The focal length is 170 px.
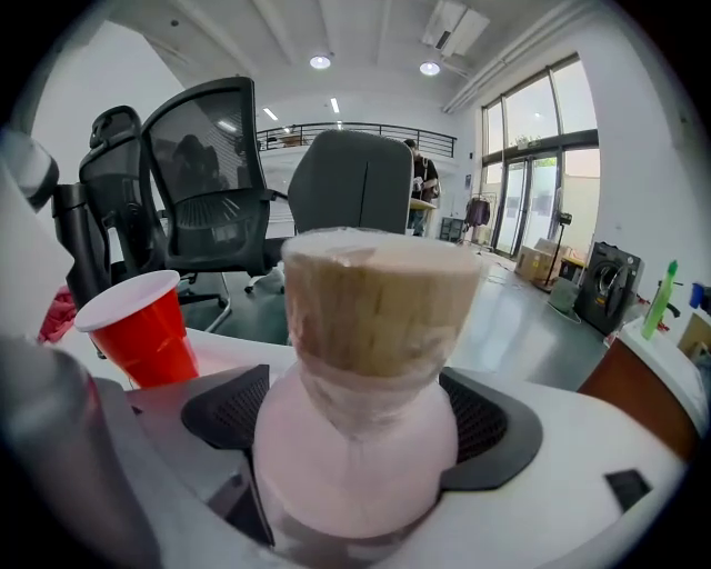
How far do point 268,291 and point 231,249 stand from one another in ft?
2.669

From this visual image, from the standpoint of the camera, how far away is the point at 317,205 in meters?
0.468

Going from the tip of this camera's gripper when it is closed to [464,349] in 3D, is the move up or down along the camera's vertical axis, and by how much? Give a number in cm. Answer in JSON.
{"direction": "down", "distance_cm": 27.8}

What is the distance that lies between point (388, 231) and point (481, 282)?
160.0 cm

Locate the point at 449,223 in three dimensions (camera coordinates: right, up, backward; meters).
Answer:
(2.732, 1.736, -4.251)

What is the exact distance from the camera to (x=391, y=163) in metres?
0.427

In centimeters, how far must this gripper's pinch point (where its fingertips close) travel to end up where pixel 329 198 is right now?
47.2

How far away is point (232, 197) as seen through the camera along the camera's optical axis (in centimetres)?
43.4

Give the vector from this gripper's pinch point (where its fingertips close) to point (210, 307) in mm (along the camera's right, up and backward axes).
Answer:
(-953, -98, -817)

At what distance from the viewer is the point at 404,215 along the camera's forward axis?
1.752 ft

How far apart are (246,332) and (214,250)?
513 mm

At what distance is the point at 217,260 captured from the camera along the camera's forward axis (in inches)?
17.63

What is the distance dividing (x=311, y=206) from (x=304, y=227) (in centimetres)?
7.1

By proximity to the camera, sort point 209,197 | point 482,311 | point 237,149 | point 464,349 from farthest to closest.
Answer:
point 482,311 > point 464,349 > point 209,197 > point 237,149

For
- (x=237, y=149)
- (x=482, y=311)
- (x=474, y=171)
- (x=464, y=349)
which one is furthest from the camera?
(x=474, y=171)

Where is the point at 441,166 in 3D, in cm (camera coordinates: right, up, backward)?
(254.5, 343.0, -392.5)

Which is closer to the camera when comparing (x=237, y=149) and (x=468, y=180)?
(x=237, y=149)

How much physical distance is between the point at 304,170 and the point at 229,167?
0.239 meters

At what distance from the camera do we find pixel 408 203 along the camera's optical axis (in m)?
0.514

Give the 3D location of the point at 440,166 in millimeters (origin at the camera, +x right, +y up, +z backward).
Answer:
(2511, 3428, -3931)

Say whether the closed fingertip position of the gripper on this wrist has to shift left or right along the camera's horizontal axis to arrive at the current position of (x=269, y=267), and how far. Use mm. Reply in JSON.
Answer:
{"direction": "left", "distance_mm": 281}

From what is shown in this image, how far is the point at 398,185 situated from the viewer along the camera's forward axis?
1.537ft

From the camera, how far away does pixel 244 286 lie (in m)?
1.268

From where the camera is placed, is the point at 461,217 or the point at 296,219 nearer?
the point at 296,219

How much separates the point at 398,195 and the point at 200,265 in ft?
2.272

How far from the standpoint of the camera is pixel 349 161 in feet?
1.322

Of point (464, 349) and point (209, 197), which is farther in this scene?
point (464, 349)
